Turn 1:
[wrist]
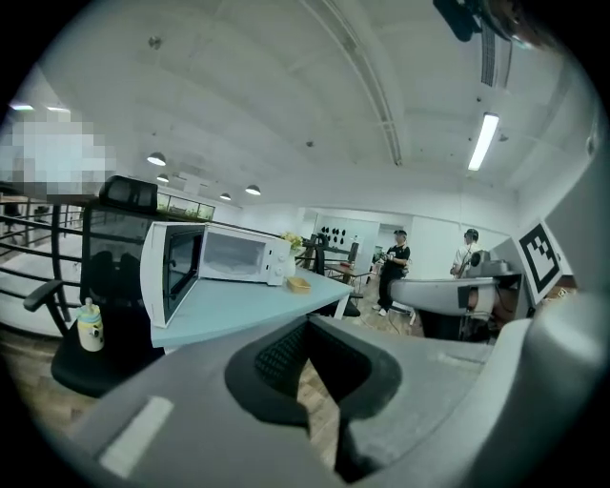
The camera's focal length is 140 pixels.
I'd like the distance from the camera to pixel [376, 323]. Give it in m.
2.19 m
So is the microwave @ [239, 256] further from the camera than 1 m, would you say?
nope
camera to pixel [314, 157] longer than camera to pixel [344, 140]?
yep
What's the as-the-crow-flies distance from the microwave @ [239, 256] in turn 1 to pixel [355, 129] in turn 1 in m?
3.23 m
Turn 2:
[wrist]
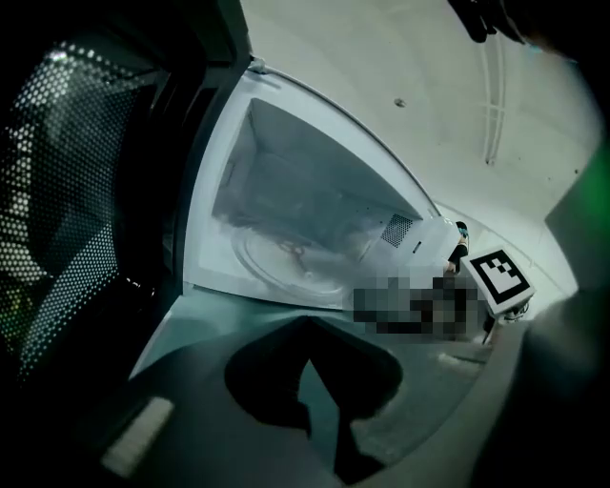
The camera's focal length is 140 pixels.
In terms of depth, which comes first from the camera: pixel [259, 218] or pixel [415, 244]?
pixel [415, 244]
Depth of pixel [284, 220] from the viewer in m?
0.41 m
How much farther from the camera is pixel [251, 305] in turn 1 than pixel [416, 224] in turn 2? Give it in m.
0.28 m
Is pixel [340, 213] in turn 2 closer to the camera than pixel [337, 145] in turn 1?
yep
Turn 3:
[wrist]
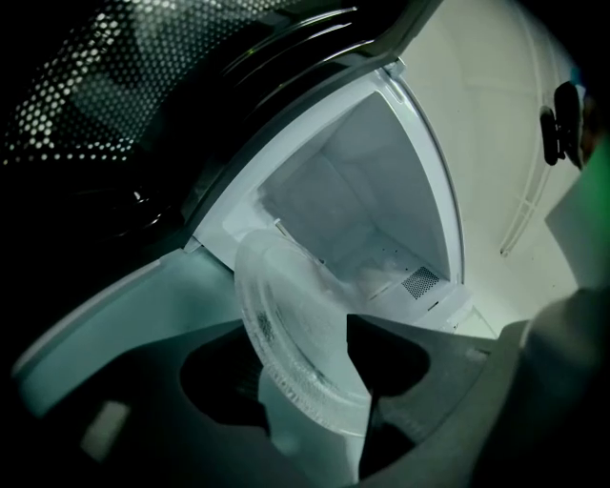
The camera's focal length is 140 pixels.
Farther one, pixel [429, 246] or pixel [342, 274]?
pixel [342, 274]
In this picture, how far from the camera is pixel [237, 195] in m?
0.10 m
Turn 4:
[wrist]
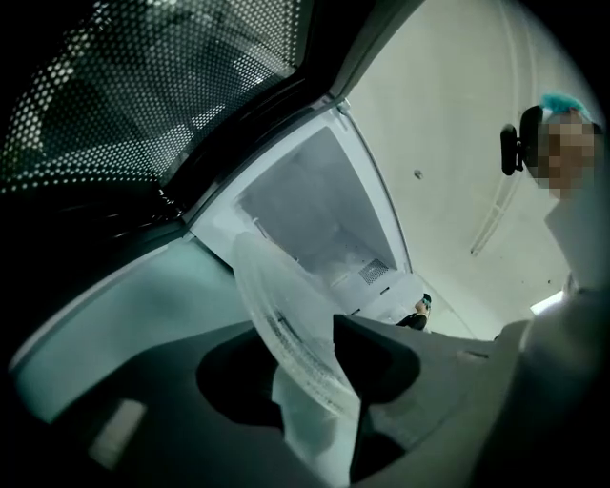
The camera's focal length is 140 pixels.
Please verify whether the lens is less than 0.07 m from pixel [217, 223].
nope
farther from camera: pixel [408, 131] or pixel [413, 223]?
pixel [413, 223]
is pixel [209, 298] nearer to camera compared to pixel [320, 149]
yep
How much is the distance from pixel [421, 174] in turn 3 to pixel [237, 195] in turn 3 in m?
0.17 m
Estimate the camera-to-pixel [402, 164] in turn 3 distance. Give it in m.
0.13 m
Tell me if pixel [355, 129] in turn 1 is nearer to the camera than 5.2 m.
yep
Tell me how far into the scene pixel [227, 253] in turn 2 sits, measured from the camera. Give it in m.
0.18 m
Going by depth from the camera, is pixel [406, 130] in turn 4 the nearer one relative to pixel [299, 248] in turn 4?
nope
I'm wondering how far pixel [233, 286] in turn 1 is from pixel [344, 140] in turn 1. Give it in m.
3.57 m
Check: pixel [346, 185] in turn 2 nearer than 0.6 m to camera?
yep
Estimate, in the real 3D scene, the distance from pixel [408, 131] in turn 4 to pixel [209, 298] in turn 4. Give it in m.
3.34 m
